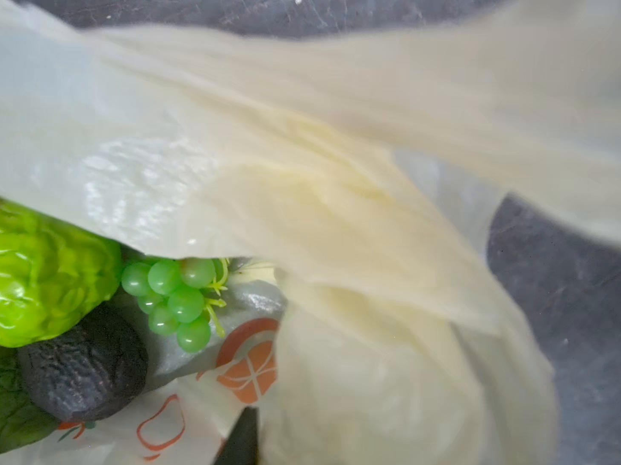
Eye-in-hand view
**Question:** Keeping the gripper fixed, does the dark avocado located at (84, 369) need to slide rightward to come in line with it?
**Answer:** yes

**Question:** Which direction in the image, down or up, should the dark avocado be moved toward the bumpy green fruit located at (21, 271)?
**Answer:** up

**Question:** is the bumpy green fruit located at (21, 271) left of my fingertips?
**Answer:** yes

